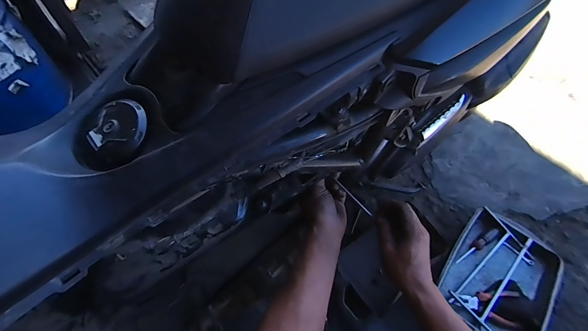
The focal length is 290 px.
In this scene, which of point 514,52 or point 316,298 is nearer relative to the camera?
point 316,298

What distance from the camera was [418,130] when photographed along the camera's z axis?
0.51 m

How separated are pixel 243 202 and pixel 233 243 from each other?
0.23 metres

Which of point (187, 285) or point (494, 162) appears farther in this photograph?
point (494, 162)

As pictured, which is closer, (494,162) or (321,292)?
(321,292)

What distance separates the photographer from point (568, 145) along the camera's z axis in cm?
126.2

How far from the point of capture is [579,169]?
51.71 inches

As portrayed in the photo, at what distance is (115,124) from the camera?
1.084 feet

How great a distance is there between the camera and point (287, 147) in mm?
367

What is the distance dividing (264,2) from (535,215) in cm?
103.2

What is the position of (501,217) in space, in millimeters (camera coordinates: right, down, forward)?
(595, 148, 834)

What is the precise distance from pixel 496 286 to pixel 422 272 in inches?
19.99

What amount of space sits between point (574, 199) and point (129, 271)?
4.014 feet

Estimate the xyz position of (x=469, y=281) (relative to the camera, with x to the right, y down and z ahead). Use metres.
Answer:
(0.462, 0.307, 0.766)

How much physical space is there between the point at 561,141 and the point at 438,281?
1.03 metres

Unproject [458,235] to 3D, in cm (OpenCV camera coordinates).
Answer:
(48.1, 20.4, 85.0)

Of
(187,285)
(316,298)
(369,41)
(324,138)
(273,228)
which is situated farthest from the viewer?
(273,228)

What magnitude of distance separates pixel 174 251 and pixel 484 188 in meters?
0.94

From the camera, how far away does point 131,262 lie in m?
0.40

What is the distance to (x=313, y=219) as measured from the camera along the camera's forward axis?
0.48m

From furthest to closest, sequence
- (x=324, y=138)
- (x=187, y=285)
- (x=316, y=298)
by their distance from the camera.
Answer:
(x=187, y=285) > (x=316, y=298) > (x=324, y=138)

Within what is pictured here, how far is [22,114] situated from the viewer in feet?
2.75

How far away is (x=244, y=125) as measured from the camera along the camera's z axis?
1.075 feet
